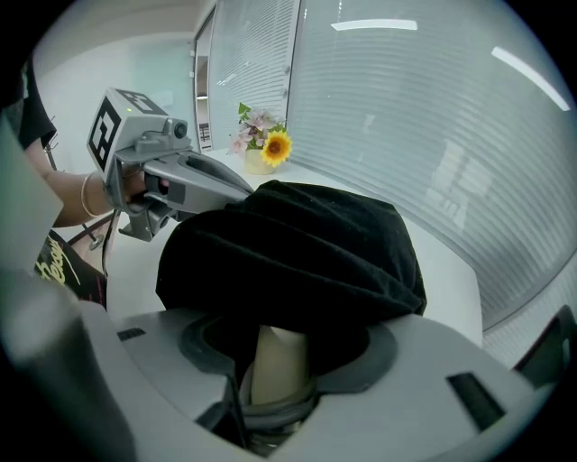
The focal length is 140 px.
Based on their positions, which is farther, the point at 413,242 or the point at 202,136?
the point at 202,136

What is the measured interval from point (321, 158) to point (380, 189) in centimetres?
23.6

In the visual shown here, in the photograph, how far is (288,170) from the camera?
0.463m

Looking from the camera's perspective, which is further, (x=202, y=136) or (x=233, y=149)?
(x=202, y=136)

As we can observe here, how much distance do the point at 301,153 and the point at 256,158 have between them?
0.745 ft

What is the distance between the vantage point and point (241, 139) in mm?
308

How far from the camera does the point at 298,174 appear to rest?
0.443 meters

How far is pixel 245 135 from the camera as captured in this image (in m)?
0.307

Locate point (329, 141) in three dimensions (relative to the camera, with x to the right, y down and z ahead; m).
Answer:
(0.134, -0.288, 0.410)

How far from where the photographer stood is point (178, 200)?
94mm

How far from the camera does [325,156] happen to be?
0.447 m

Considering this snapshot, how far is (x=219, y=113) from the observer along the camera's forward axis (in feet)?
2.678

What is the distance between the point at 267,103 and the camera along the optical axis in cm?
48.5

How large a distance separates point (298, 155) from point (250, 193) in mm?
475

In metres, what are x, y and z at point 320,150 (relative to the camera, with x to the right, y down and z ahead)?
(0.110, -0.274, 0.450)

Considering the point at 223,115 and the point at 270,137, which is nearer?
the point at 270,137

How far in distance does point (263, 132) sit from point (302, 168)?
0.216 meters
